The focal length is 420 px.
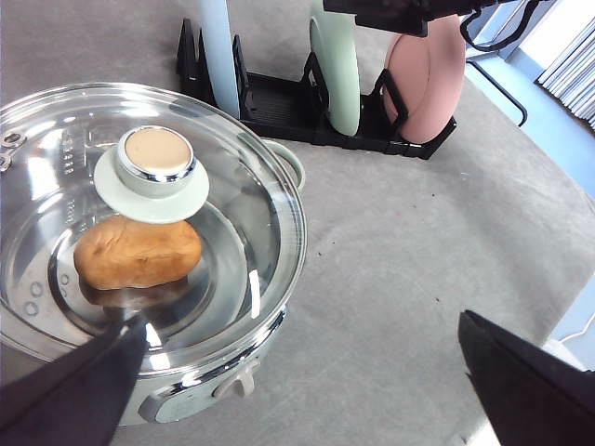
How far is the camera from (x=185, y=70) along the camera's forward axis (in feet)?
1.687

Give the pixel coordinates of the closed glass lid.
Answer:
(223, 232)

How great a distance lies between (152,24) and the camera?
644mm

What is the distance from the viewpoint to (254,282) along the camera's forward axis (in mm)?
374

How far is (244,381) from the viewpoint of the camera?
0.980ft

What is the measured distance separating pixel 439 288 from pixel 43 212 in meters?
0.449

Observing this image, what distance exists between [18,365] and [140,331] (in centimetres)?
18.2

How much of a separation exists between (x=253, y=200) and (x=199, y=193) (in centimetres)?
11.5

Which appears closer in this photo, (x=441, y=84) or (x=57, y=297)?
(x=57, y=297)

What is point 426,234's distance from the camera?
1.985 feet

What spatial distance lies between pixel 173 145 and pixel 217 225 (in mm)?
166

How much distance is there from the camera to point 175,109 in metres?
0.371

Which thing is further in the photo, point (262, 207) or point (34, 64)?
point (34, 64)

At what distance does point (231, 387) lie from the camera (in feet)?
1.016

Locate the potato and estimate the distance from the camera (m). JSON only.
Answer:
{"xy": [137, 252], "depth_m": 0.325}

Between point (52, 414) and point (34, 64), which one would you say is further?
point (34, 64)

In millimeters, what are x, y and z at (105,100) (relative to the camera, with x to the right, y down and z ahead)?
(-165, -98, 343)

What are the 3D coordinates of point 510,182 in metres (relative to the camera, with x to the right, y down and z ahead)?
(0.366, -0.073, 0.772)

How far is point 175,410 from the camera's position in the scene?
0.284 metres

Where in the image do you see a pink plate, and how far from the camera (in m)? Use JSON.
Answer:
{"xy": [424, 80], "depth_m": 0.569}
